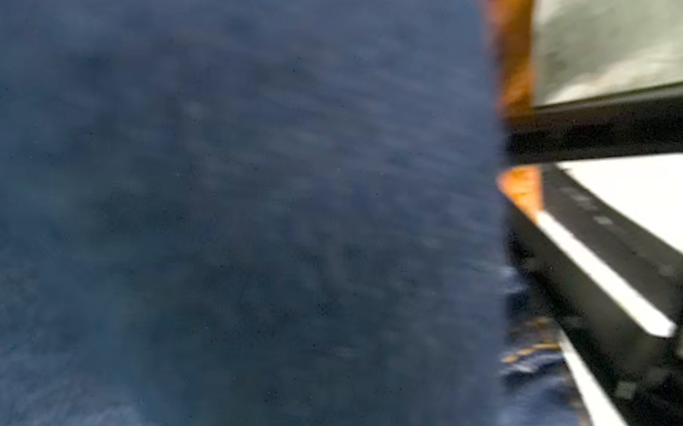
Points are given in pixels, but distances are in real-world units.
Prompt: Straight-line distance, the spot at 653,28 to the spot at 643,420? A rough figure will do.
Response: 4 inches

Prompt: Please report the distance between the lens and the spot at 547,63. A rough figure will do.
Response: 6 inches

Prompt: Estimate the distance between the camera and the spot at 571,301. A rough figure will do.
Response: 4 inches

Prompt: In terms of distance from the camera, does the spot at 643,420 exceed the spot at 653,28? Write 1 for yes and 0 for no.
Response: 0

